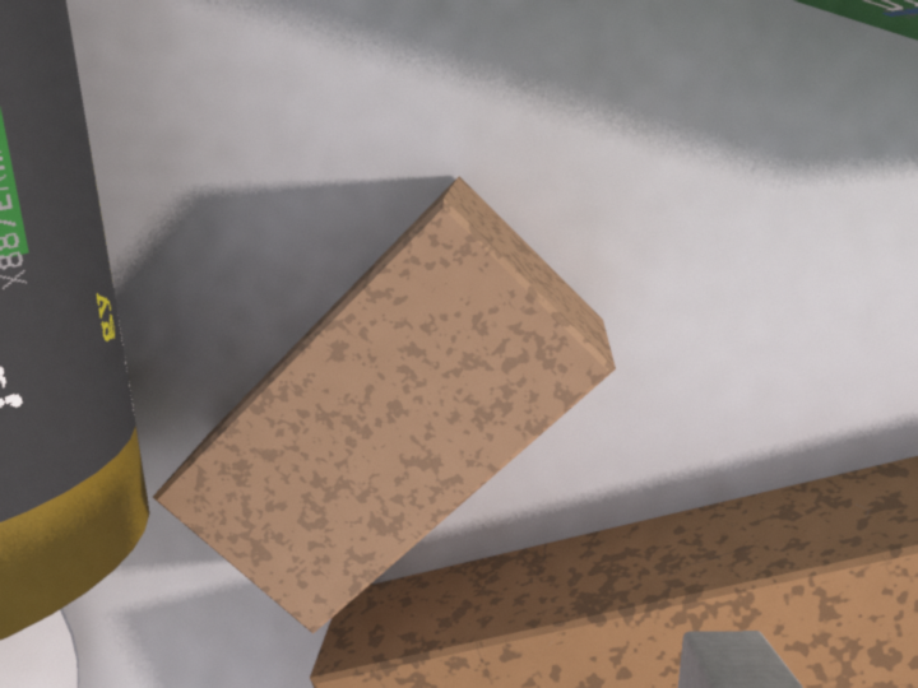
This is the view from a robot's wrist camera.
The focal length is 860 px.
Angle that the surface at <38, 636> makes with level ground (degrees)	90 degrees
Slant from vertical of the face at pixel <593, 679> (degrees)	90 degrees
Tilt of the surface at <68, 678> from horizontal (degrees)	90 degrees
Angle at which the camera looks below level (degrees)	71 degrees
